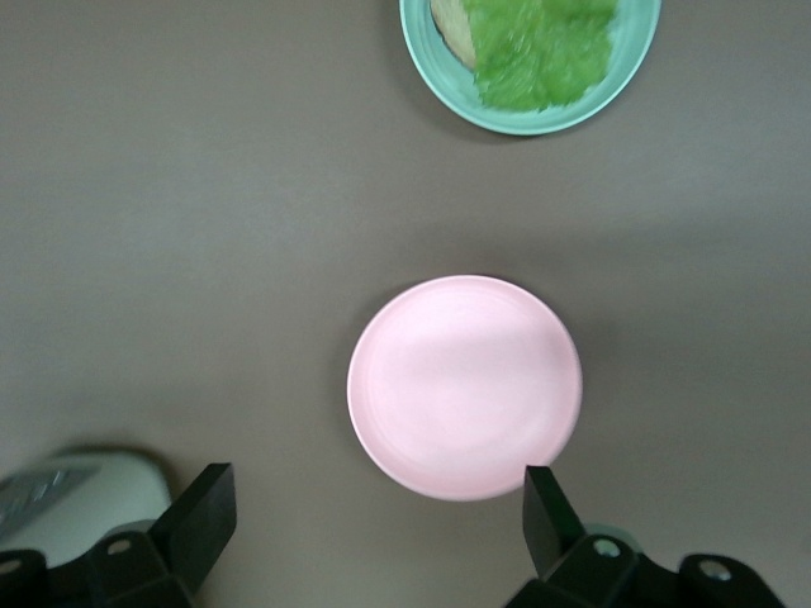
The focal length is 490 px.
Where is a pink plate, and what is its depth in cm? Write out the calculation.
Pixel: (463, 386)
Endpoints: (347, 388), (581, 388)
Span in the image = 581 − 347 = 234 px
Actual span ≈ 20.4 cm
Distance = focal length × actual span ÷ span in the image = 490 × 20.4 ÷ 234 = 42.7 cm
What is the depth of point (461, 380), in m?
0.442
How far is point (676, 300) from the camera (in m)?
0.435
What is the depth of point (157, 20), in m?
0.397
